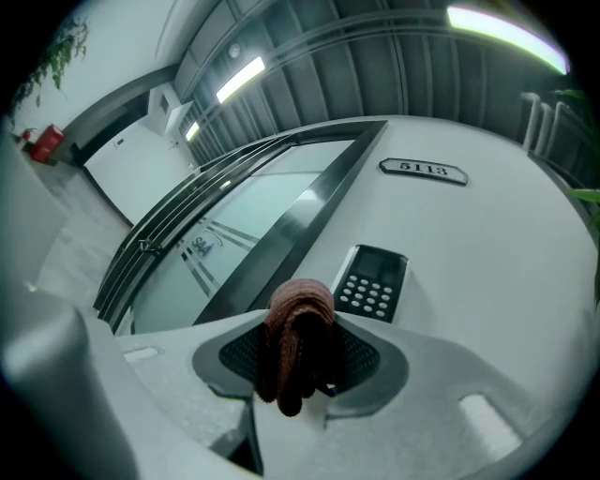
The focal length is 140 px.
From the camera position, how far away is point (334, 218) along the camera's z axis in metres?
0.289

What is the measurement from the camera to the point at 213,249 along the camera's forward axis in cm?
45.6

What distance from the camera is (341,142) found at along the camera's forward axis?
870 millimetres

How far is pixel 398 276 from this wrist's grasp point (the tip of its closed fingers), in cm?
12.5

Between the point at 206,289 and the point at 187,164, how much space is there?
5434 mm

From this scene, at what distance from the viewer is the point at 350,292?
149mm

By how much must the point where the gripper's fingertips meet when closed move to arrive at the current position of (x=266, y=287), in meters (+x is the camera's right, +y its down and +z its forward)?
(-0.041, 0.013, 0.082)

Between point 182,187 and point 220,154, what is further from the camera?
point 220,154

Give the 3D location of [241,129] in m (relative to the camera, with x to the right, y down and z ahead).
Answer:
(-1.268, -2.343, 2.439)

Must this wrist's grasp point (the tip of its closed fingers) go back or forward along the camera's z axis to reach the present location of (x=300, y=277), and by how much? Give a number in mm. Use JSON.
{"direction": "forward", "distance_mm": 116}

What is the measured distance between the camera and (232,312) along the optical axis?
17.3 cm

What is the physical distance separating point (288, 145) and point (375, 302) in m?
1.402

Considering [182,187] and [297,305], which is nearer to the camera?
[297,305]

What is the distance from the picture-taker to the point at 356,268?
0.545 feet

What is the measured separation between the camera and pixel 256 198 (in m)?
0.616

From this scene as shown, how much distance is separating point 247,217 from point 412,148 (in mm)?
713

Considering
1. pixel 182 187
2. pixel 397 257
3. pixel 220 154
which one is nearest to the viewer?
pixel 397 257

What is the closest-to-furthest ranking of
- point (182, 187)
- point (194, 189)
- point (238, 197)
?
point (238, 197)
point (194, 189)
point (182, 187)

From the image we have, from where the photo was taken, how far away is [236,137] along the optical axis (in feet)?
8.703

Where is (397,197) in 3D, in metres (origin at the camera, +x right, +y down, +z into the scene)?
(0.216, -0.095, 0.273)

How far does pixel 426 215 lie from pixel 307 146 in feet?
3.631

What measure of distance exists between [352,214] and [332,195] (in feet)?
0.186

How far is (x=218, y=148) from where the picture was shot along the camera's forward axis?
3.190 m

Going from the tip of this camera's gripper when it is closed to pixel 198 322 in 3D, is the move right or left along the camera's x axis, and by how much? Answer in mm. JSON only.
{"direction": "left", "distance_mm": 156}

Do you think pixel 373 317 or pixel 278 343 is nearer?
pixel 278 343

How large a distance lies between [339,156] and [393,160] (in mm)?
179

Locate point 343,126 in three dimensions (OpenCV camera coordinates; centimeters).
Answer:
(36.3, -97.4, 99.4)
